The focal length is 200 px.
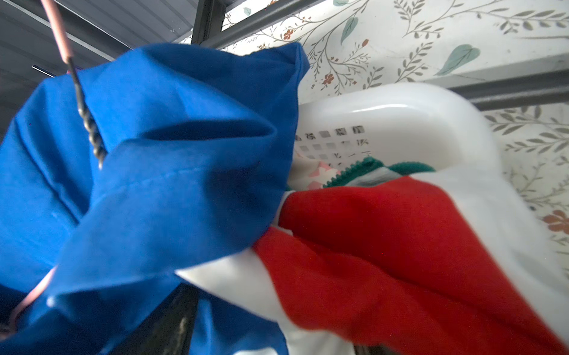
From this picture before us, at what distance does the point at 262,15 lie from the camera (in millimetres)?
280

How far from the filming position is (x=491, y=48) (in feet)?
0.567

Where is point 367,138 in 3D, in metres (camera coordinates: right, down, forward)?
(0.052, -0.023, 0.129)

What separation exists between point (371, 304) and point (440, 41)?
0.232 metres

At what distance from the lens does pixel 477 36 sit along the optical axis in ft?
0.586

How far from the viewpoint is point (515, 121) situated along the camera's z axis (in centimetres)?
15.8

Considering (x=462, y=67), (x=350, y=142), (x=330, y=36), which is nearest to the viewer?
(x=350, y=142)

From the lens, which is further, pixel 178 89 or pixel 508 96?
pixel 508 96

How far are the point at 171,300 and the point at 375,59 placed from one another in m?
0.259

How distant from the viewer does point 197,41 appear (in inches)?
13.93

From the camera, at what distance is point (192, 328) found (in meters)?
0.077

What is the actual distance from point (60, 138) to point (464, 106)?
7.38 inches

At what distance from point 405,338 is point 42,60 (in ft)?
2.611

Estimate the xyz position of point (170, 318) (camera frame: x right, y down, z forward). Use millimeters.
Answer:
(-39, 45, 69)

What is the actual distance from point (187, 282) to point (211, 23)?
1.430 ft

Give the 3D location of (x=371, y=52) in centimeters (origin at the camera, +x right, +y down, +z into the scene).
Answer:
(9.5, -12.8, 22.3)

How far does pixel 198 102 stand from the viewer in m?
0.079

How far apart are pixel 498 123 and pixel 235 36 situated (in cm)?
33.2

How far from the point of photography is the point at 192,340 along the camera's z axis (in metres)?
0.080

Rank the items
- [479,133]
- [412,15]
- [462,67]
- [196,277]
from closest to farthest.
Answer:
1. [196,277]
2. [479,133]
3. [462,67]
4. [412,15]

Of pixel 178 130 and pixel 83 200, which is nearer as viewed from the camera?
pixel 178 130

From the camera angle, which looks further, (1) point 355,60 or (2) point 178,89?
(1) point 355,60

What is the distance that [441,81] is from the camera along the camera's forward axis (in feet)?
0.612
